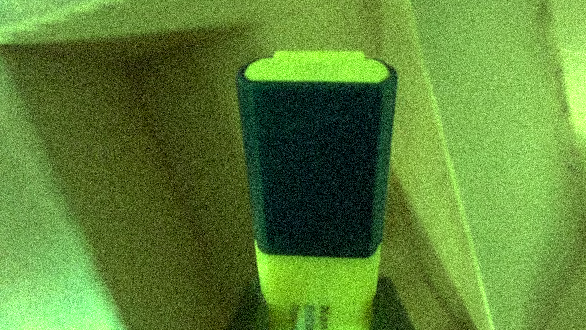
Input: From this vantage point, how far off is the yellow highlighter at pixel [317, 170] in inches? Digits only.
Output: 2.5
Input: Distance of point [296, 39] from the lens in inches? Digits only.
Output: 8.8
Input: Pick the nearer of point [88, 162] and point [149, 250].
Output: point [88, 162]
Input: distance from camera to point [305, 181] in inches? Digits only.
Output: 2.6
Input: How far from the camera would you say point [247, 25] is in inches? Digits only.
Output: 8.8
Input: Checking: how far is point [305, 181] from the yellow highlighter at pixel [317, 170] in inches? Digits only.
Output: 0.1
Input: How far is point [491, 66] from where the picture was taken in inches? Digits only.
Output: 6.5
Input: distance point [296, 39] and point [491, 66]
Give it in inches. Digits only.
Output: 4.3
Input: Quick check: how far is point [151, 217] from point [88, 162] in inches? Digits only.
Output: 2.0
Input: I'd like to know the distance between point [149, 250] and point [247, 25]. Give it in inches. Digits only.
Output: 5.3
